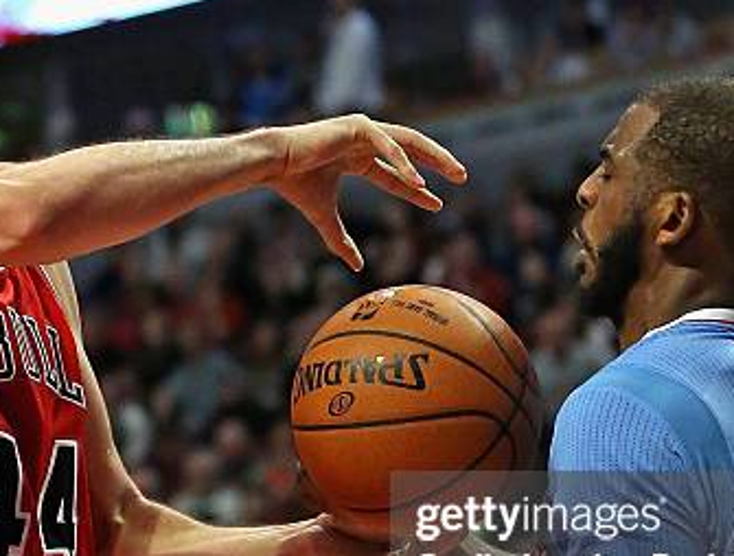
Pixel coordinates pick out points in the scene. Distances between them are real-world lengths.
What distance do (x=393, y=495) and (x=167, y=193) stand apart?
649mm

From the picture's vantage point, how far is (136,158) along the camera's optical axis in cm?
298

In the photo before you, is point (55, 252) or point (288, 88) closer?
point (55, 252)

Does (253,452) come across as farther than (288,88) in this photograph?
No

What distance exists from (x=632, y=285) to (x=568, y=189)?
10.5 metres

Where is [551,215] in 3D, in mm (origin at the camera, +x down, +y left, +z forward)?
(-399, -1179, 13040)

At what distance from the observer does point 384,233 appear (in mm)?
13572

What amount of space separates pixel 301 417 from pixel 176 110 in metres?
13.5

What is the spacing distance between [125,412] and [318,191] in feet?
31.2

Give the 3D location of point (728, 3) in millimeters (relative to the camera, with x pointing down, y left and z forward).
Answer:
(-2077, -2732, 15524)

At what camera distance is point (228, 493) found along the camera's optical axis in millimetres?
11238

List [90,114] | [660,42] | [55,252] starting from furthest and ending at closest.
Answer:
[90,114] > [660,42] > [55,252]

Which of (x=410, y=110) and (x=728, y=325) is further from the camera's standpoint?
(x=410, y=110)

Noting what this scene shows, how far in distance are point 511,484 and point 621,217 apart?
1.55 ft

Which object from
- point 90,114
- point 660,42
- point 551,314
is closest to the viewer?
point 551,314

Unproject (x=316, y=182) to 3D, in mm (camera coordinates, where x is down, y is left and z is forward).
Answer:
(-154, 81, 3260)

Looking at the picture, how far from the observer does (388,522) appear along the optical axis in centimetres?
330

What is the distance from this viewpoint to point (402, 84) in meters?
16.3

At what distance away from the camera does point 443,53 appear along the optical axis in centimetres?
1632

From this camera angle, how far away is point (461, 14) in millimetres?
16274

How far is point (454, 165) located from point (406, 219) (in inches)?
398

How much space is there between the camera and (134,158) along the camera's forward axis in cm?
298

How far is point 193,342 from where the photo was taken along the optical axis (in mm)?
13392
